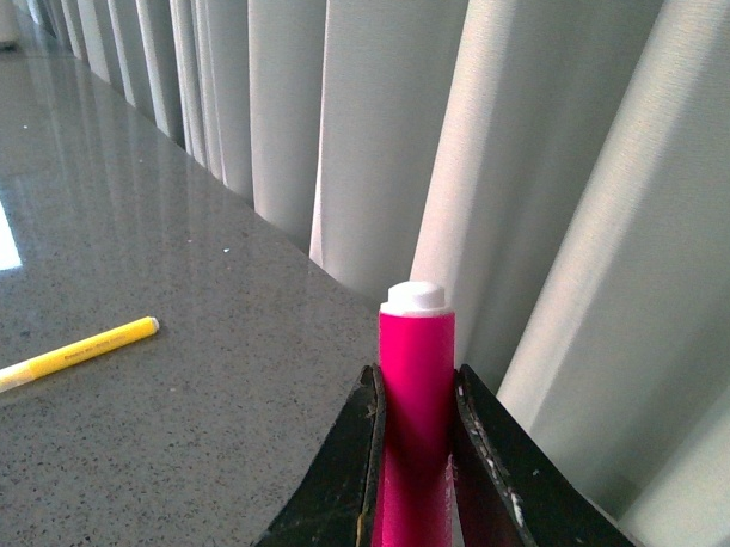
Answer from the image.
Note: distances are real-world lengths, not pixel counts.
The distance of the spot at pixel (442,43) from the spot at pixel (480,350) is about 26.2 centimeters.
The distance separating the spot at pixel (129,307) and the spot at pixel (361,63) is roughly 30.6 centimeters.
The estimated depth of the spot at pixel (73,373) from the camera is 37.4 centimeters.
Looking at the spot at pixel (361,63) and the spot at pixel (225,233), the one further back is the spot at pixel (225,233).
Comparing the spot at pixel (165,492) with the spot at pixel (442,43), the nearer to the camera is the spot at pixel (165,492).
